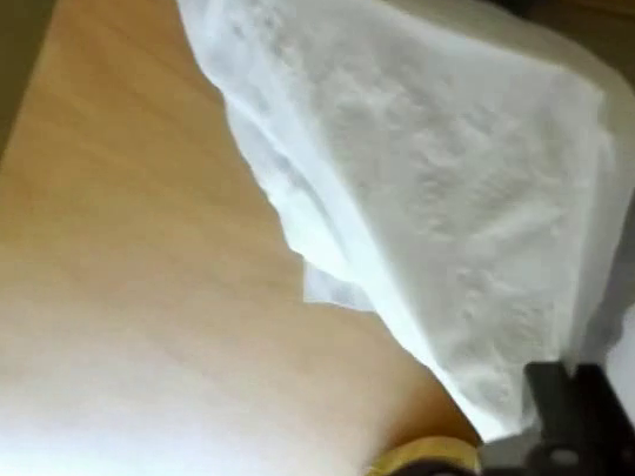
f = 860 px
1. Point x=182, y=94 to point x=209, y=295, how far?
[a] 0.151m
[b] 0.088m
[c] 0.261m
b
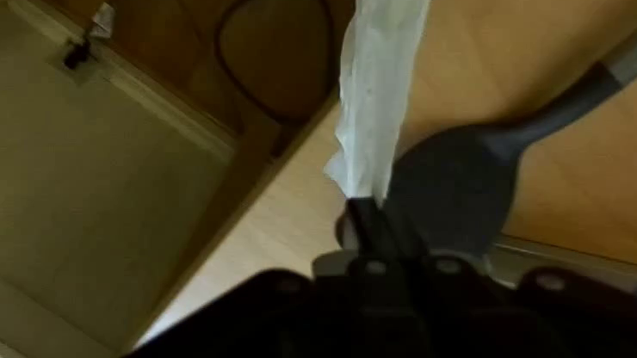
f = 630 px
2. Point x=486, y=28 to point x=516, y=149, how far?
[a] 0.072m
[b] 0.113m
a
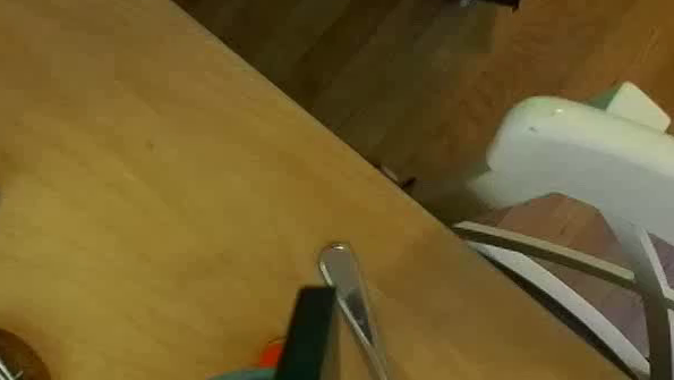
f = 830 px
3. Point x=348, y=39 to point x=363, y=81, how far?
[a] 0.134m
[b] 0.449m
[c] 0.245m
[d] 0.073m
d
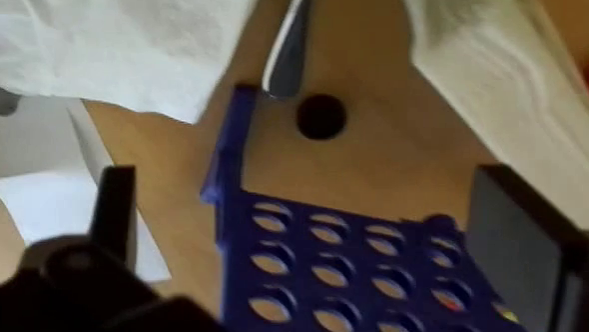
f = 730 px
4. Point x=416, y=140 to point x=423, y=167, how far? In m, please.
0.024m
